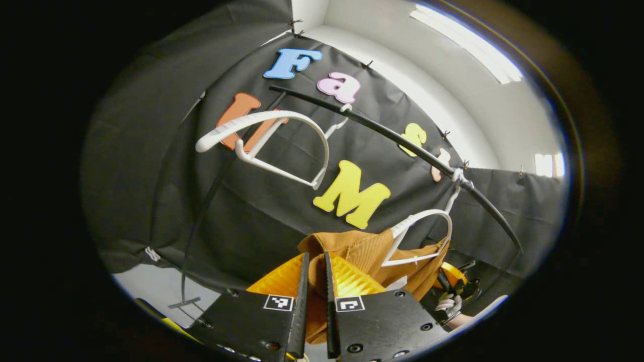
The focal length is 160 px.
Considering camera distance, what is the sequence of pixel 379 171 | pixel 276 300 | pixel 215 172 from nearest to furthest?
pixel 276 300
pixel 215 172
pixel 379 171

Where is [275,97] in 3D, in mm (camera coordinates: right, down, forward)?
(-227, -450, 623)

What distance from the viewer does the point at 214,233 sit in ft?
2.039

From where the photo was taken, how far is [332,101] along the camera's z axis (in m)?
0.695

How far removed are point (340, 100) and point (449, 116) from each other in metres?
1.242

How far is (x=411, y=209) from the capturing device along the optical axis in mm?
813

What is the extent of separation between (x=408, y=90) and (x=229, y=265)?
67.26 inches

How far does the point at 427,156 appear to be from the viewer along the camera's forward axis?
224 millimetres

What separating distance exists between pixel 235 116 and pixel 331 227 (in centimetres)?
71.4

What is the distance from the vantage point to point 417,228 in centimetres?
82.3

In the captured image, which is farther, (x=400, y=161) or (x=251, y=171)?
(x=400, y=161)

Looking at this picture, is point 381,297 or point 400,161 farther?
point 400,161

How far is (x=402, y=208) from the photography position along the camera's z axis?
2.623ft

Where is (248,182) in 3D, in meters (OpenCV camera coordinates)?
(-0.307, -0.009, 0.607)

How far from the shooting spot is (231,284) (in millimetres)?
728

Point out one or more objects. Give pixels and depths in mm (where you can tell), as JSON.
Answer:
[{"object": "thin black stand pole", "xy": [200, 216]}, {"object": "black rail", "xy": [382, 130], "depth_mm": 247}, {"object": "brown garment", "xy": [367, 251]}, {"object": "pale floor", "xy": [151, 286]}]

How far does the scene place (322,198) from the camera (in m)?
0.685

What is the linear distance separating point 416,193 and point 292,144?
0.724m
